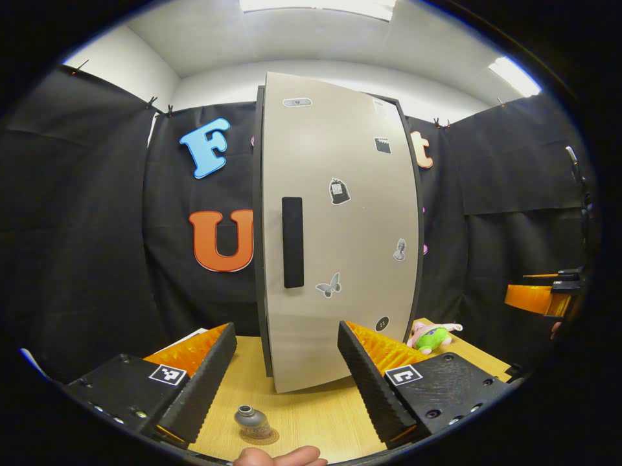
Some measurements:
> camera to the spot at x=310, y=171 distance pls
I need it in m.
Approx. 0.30 m.
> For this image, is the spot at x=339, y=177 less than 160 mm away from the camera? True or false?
False.
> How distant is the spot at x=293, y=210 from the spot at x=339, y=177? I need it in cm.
Approx. 10 cm.
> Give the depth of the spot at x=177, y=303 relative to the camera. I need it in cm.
Approx. 77 cm.
